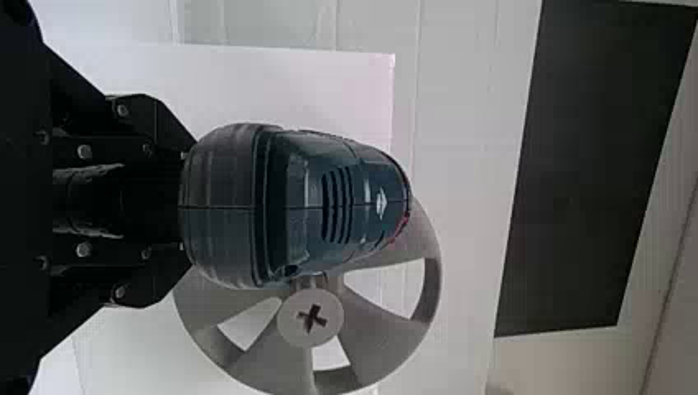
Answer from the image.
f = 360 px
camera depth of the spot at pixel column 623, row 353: 1487 mm.
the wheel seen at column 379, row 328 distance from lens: 381 mm.
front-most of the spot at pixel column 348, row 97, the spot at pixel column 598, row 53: The spot at pixel column 348, row 97.
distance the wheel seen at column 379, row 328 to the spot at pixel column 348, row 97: 264 mm.
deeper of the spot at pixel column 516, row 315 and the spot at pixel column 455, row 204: The spot at pixel column 516, row 315.
